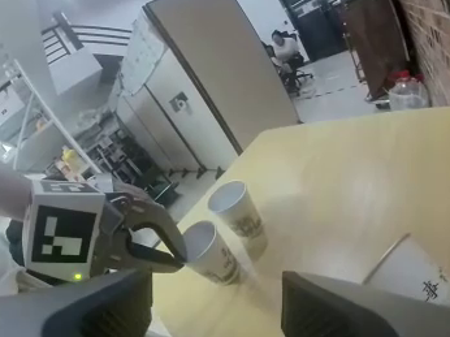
Operator: In the real world, how long is the cup at (212, 260)?
Robot: 10.2 cm
Operator: Distance of the cup at (212, 260) from the lens?
Robot: 25.2 cm
Operator: What's the actual width across the cup at (212, 260)?
Robot: 5.7 cm
